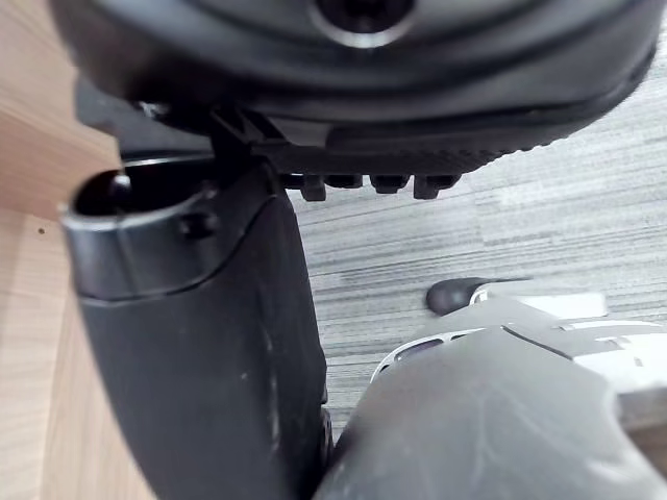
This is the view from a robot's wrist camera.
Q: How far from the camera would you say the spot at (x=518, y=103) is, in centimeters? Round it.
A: 5 centimeters
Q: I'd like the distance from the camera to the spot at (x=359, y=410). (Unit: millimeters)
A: 110 millimeters
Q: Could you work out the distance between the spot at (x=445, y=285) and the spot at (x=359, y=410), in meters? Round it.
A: 0.52 meters
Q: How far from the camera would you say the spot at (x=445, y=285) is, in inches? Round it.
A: 23 inches
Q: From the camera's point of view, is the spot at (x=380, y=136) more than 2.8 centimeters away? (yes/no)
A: yes
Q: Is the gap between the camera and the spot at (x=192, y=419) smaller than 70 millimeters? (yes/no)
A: yes
